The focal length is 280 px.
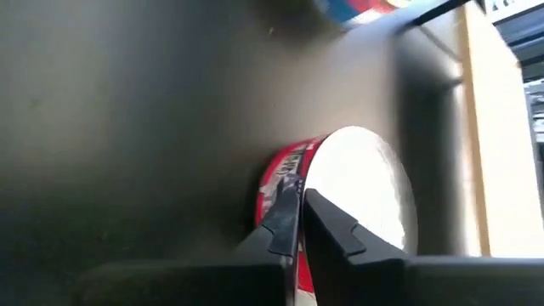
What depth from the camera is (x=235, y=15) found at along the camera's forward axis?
5.67 inches

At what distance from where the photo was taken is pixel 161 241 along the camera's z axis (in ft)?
0.36

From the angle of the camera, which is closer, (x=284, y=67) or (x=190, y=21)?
(x=190, y=21)

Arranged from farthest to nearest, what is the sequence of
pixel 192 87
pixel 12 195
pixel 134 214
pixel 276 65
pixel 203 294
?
pixel 276 65, pixel 192 87, pixel 134 214, pixel 12 195, pixel 203 294

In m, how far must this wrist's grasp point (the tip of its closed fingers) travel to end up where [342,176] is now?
0.03

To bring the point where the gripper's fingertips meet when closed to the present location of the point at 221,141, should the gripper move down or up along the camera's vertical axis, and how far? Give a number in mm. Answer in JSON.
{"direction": "up", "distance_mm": 24}

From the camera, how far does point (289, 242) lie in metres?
0.06

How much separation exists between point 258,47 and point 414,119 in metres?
0.18

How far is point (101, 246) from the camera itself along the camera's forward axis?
9.6 cm

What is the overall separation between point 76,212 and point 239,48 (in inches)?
4.02

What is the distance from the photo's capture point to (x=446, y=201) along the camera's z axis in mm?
291

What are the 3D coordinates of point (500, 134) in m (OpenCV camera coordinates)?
(0.238, -0.020, 0.290)

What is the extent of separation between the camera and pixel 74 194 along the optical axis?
0.307 feet

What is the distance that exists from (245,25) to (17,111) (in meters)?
0.10

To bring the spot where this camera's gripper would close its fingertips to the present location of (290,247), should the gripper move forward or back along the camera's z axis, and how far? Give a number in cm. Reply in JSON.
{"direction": "back", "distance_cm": 4.7}

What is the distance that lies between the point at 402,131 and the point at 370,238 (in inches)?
8.05

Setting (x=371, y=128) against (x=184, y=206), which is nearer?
(x=184, y=206)

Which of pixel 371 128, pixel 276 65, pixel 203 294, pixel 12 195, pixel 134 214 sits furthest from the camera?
pixel 371 128

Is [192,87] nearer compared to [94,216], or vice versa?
[94,216]

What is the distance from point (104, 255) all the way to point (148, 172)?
0.108 feet

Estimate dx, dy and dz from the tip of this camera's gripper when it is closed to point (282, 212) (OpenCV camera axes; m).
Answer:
(-0.009, -0.001, -0.027)

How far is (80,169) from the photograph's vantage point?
9.5 cm

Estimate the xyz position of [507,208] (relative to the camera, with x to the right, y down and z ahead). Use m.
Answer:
(0.233, 0.056, 0.276)

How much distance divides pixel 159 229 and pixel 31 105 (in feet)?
0.20

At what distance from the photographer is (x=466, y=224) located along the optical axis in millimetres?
316

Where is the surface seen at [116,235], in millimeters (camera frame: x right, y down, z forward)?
(-58, 30, 100)

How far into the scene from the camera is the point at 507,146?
306 mm
